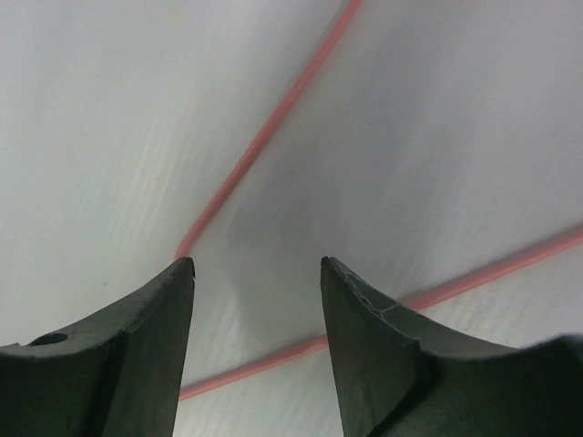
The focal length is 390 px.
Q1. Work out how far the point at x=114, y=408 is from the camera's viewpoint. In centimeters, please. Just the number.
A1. 6.7

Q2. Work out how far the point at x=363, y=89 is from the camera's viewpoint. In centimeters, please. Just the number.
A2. 14.9

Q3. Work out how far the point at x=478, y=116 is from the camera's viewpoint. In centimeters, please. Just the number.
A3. 14.0

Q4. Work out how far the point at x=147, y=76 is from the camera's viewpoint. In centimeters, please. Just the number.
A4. 17.0

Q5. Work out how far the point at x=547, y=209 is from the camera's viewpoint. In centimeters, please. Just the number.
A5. 13.7

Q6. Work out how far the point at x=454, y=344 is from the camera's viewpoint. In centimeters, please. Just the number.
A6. 7.2

